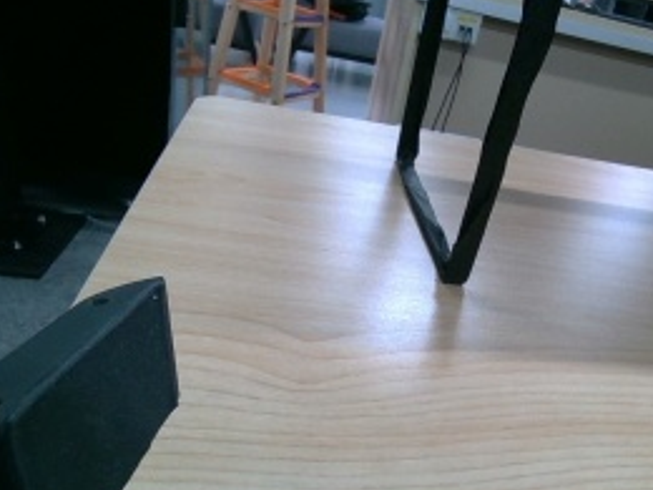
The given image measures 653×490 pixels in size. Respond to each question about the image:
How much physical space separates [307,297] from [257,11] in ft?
5.897

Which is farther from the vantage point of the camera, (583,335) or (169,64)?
(169,64)

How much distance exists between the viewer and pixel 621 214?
41.1cm

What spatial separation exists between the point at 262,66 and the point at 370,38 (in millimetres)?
1589

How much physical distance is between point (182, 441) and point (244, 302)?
0.076 m

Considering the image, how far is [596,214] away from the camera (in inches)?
15.75

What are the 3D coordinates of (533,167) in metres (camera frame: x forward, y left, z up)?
(0.481, -0.189, 0.071)

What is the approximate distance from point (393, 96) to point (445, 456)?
1.636 metres

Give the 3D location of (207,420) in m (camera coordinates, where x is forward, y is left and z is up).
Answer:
(0.174, 0.037, -0.055)

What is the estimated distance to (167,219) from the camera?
288mm

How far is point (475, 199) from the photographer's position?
233 mm

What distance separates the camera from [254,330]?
218 mm

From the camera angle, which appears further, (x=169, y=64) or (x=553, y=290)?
(x=169, y=64)

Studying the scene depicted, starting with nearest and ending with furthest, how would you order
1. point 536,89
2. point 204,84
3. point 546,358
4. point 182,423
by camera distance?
point 182,423
point 546,358
point 536,89
point 204,84

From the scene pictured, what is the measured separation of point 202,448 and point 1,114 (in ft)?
4.109

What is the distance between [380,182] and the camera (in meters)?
0.384

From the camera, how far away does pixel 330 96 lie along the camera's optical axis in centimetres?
317.2

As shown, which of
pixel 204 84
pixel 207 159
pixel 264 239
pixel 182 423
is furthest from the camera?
pixel 204 84

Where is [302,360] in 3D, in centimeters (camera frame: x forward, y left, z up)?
(20.6, 0.8, -4.3)

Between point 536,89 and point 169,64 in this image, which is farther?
point 536,89

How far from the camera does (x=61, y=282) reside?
1.253 metres

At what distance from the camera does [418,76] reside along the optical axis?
0.396 metres

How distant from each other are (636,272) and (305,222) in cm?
20.8
